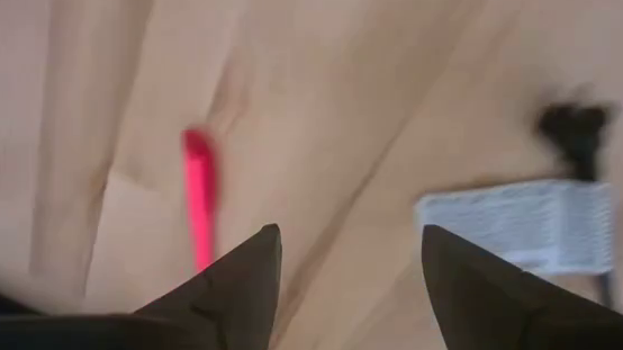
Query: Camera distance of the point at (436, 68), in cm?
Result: Maybe 16.4 centimetres.
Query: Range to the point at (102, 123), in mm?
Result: The depth is 208 millimetres.
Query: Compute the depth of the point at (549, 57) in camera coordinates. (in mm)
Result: The camera is 154 millimetres from the point at (549, 57).
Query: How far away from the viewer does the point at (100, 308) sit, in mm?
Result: Its depth is about 281 millimetres.
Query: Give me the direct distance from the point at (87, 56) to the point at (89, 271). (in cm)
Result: 15.7 centimetres or so.
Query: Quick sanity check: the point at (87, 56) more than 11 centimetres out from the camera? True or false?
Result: true
